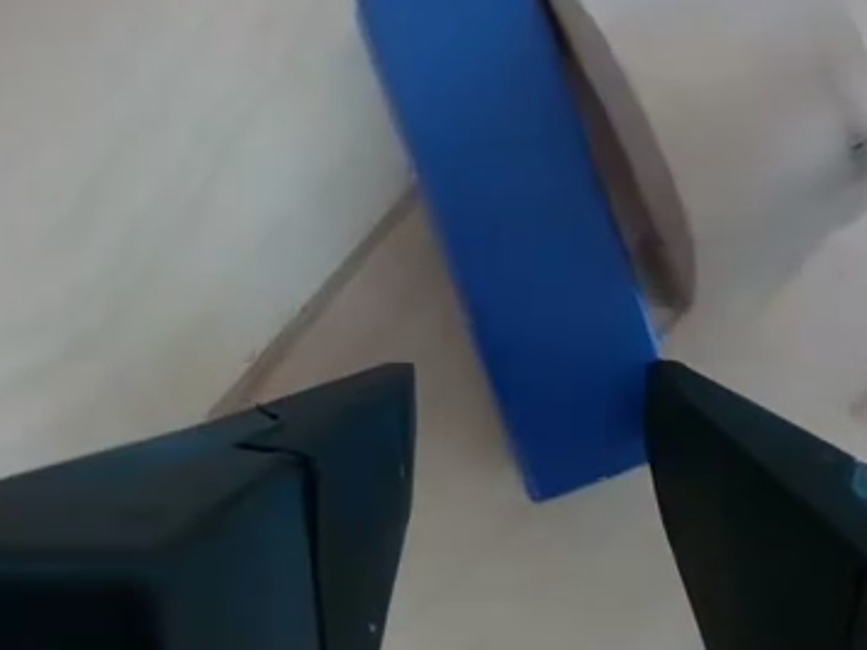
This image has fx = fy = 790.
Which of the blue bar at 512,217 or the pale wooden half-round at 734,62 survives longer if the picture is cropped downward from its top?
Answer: The blue bar.
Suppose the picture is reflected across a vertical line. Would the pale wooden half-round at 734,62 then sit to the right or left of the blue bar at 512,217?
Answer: Left.
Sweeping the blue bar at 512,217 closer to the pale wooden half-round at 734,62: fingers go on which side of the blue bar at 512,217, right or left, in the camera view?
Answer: Left.
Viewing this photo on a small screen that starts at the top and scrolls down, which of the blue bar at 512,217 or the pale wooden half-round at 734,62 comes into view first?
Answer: The pale wooden half-round.
